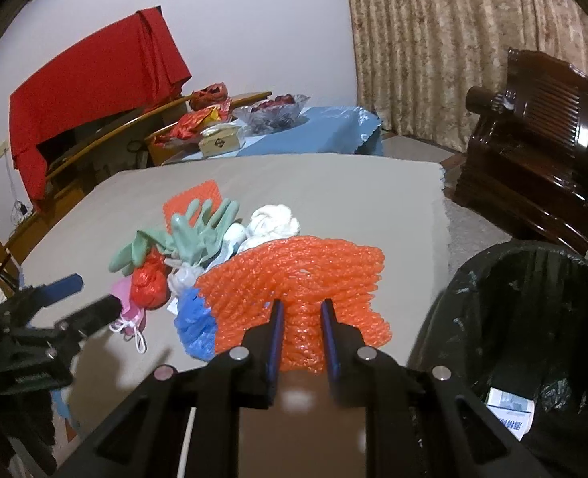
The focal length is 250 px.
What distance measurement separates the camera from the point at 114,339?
0.734ft

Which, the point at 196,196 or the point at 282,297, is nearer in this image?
the point at 282,297

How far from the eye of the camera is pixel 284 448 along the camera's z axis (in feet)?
0.422

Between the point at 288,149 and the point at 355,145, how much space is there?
0.349 m

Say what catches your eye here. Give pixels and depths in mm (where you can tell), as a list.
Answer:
- black bin (542, 326)
- desk (341, 193): 366 mm
- orange foam net (301, 273)

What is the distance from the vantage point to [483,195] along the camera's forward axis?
0.914m

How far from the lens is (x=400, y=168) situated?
1.342 feet

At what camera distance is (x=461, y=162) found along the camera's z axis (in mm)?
1436

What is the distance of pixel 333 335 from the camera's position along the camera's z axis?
87 millimetres

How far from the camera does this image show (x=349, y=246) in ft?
0.458

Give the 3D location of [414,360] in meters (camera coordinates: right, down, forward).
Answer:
(0.096, 0.096, 0.161)

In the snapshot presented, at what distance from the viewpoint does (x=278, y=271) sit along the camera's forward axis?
127 mm

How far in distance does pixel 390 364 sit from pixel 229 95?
77.22 inches

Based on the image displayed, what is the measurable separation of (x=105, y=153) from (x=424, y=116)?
249.4 cm

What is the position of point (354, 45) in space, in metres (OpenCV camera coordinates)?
(0.584, -1.959, 1.849)

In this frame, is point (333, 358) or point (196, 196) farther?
point (196, 196)

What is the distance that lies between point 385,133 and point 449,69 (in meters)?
0.917
